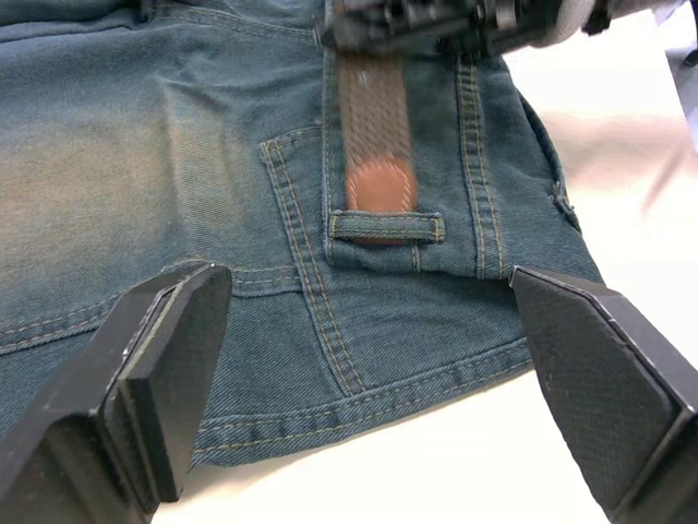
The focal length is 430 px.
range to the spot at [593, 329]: 2.9 in
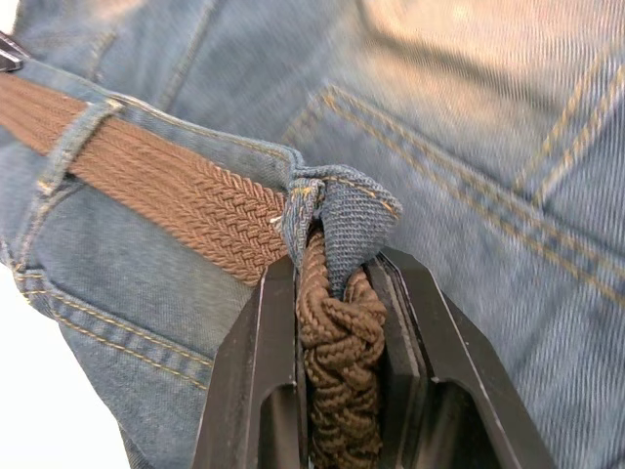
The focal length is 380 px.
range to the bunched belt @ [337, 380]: 2.4 in
